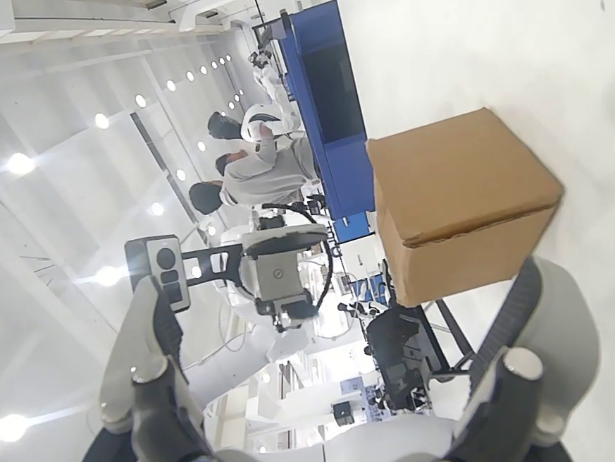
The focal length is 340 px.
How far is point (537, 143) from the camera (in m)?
0.173
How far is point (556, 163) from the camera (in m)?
0.163
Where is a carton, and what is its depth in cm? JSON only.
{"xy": [457, 196], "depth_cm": 17.1}
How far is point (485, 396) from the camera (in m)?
0.069
